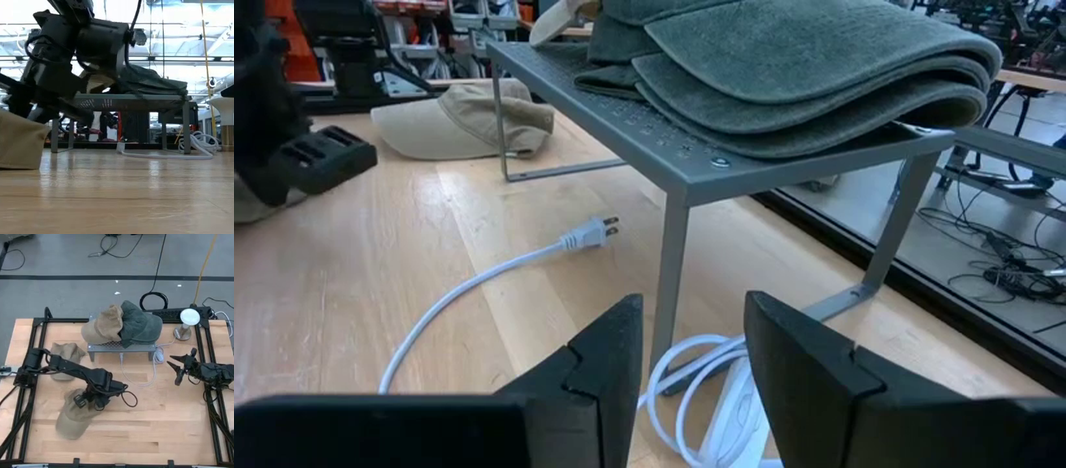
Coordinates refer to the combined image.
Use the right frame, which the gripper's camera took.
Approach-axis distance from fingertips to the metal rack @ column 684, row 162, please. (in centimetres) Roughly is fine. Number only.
9
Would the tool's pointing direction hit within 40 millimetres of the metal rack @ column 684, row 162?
Yes.
